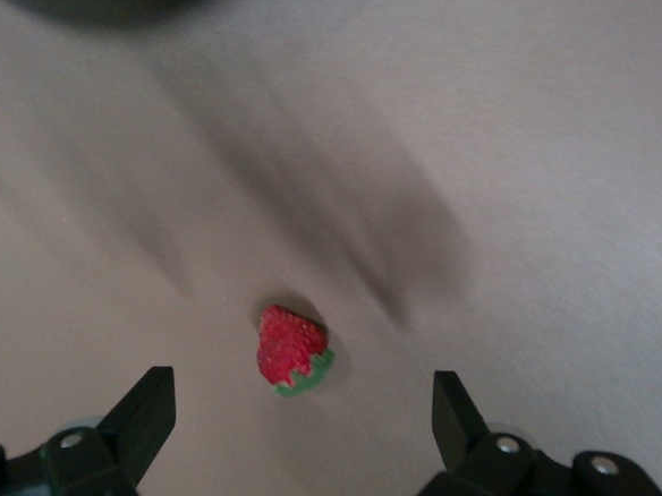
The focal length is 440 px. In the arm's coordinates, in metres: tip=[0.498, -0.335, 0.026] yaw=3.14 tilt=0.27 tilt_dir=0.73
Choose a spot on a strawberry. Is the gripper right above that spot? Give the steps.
Strawberry: at (295, 357)
Spot straight below the gripper: (313, 373)
Offset right in the image ≈ -0.007 m
Offset up in the image ≈ 0.008 m
Image right, in the arm's axes = (cos(yaw), sin(yaw)) = (cos(3.14), sin(3.14)) = (-1.000, 0.002)
Image up, in the arm's axes = (-sin(yaw), cos(yaw)) = (-0.002, -1.000)
Move = offset right × image right + offset up × image up = -0.007 × (-1.000, 0.002) + 0.008 × (-0.002, -1.000) = (0.007, -0.008) m
New position = tip + move = (0.498, -0.335) + (0.007, -0.008) = (0.505, -0.343) m
Distance to move = √(0.007² + (-0.008)²) = 0.011 m
Lined up (within 0.02 m)? 0.011 < 0.02, so yes
